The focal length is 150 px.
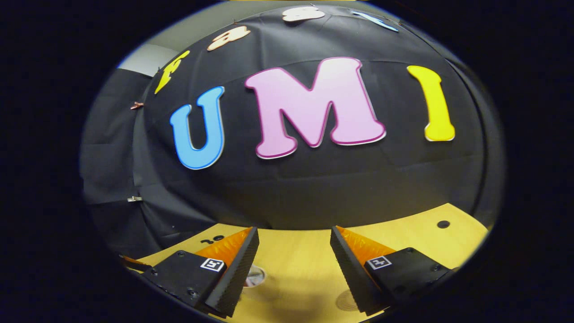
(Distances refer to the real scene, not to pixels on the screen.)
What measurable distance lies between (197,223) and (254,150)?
1.842 ft

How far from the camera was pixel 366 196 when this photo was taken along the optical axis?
387mm

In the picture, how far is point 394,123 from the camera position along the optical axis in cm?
30.9

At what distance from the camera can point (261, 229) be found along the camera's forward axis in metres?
0.55

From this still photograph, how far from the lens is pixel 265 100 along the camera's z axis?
36.8 centimetres

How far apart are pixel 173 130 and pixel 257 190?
478 millimetres

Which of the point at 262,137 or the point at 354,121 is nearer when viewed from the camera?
the point at 354,121

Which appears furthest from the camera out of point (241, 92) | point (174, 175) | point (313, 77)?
point (174, 175)

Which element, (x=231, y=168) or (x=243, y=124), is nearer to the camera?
(x=243, y=124)

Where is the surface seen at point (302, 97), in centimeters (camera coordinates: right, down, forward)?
(4.0, -20.9, 34.5)

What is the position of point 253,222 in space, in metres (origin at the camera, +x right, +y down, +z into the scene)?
(-0.141, 0.258, 0.538)

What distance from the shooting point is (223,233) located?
51.8cm

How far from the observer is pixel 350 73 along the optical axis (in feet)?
0.98

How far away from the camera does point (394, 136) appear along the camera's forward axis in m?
0.32

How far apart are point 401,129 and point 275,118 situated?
36.5 centimetres

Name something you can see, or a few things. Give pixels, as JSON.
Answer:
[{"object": "coaster", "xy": [347, 301]}]

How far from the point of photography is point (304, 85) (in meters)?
0.34

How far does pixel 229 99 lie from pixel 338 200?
50.0cm
